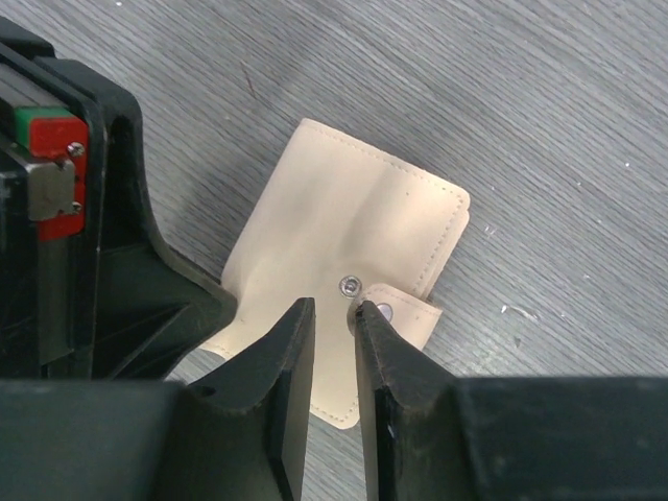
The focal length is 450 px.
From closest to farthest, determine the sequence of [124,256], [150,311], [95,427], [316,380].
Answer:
[95,427] < [124,256] < [150,311] < [316,380]

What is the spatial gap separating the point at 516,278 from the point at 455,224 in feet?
0.144

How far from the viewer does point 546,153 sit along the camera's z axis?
0.186 meters

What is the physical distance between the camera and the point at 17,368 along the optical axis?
0.253ft

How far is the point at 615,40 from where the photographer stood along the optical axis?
183 millimetres

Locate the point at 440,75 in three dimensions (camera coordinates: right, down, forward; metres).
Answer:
(0.045, -0.073, 0.187)

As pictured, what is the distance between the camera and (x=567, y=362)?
18.8cm

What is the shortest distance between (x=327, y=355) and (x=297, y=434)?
0.080 metres

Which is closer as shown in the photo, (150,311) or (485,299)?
(150,311)

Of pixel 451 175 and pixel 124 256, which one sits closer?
pixel 124 256

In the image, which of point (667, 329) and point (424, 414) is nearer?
point (424, 414)

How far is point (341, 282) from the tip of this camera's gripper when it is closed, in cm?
2.8

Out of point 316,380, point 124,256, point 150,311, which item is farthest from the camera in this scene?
point 316,380

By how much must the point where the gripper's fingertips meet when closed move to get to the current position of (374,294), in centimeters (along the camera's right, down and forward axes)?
(1.6, -0.3, 2.2)

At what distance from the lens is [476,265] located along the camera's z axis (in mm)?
189

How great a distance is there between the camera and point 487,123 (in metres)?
0.187

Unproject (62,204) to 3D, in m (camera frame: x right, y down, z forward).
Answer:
(-0.042, -0.007, 0.070)

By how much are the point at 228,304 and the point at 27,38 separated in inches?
4.28

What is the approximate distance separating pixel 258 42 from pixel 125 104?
126 mm

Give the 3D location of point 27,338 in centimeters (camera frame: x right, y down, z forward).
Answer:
(-5.2, 1.5, 7.6)

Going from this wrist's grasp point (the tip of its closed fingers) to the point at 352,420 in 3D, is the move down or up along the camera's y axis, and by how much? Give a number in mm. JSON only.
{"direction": "down", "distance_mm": 48}

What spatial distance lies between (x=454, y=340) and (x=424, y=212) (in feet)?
0.197

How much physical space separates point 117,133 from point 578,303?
0.182 metres

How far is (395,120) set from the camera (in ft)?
0.620

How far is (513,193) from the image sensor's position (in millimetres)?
187

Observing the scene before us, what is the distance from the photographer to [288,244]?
0.179 meters

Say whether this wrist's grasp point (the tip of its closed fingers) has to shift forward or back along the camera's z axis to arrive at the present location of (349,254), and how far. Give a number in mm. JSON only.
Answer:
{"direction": "forward", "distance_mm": 25}
